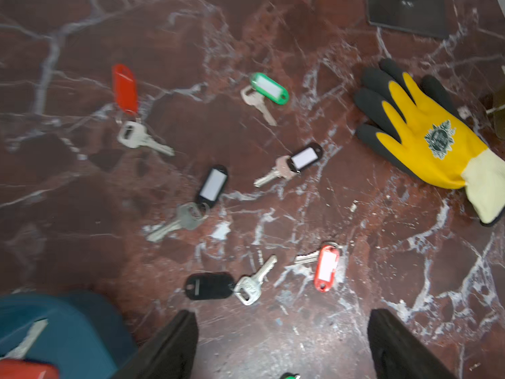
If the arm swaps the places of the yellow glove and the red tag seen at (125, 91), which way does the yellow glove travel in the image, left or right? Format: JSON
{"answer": "left"}
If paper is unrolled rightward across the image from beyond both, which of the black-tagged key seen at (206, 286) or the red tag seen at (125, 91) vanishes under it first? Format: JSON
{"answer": "the red tag"}
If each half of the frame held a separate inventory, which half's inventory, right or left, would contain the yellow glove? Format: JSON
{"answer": "right"}
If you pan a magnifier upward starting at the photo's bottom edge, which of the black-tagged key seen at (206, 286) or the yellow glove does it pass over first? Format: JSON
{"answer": "the black-tagged key"}
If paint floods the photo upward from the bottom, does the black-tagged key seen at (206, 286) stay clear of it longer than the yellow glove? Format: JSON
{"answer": "no"}
